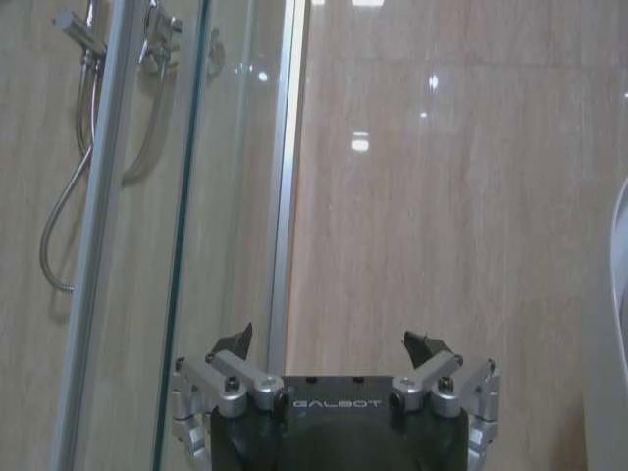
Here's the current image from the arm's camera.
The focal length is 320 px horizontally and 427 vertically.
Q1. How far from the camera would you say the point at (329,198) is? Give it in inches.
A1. 26.6 in.

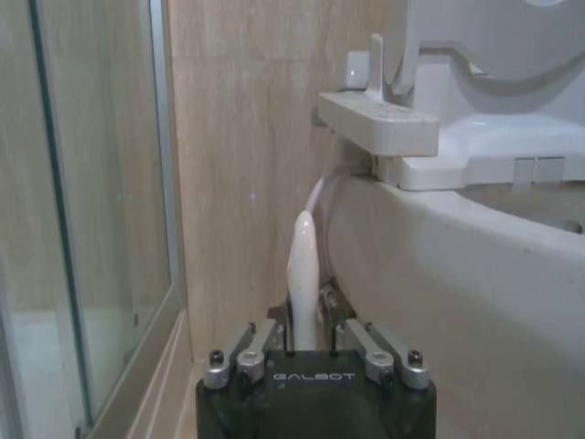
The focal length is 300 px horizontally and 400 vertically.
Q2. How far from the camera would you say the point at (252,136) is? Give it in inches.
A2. 28.3 in.

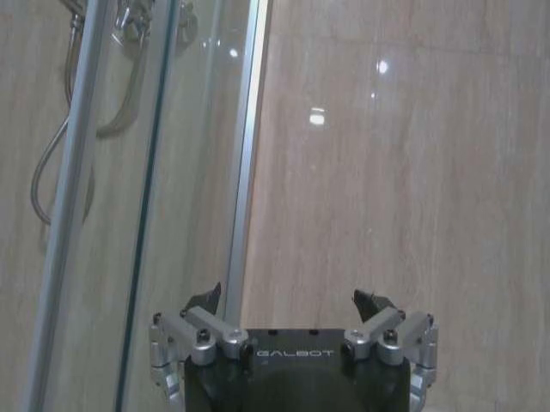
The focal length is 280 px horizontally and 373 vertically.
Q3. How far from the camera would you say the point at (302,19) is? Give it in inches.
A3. 28.6 in.

